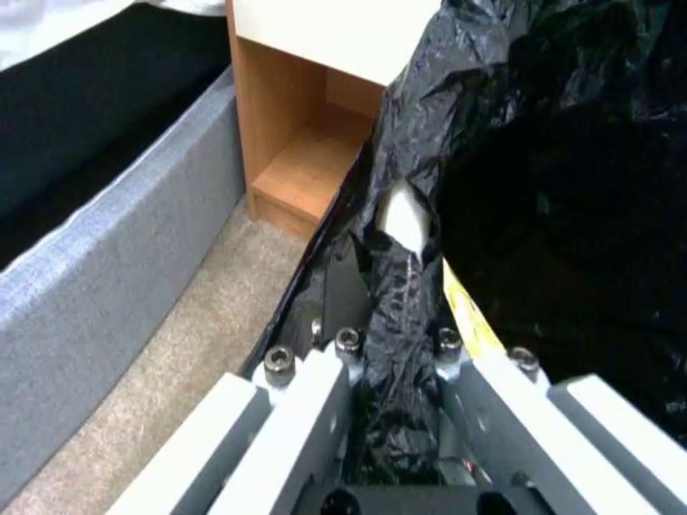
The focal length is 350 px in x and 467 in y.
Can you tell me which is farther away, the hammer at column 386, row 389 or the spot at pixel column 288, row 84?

No hammer in this image

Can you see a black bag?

Yes

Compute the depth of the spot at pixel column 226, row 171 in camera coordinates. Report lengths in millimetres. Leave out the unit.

634

